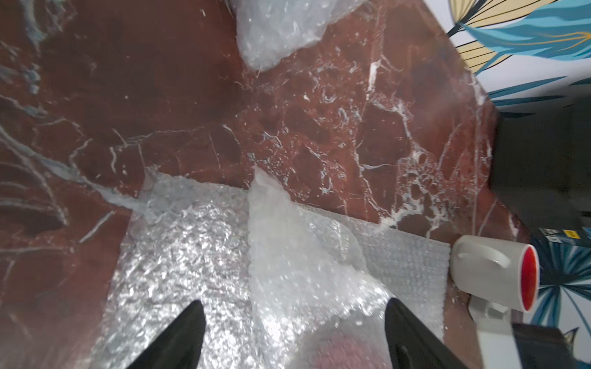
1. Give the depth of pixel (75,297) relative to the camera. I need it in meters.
Roughly 0.129 m.
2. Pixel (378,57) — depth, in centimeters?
Roughly 27.0 cm.
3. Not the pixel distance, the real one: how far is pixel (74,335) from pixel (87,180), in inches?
Roughly 3.3 in.
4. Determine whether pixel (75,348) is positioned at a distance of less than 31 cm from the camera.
Yes.
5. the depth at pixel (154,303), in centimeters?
Roughly 14.9 cm.
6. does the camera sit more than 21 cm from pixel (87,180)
No.
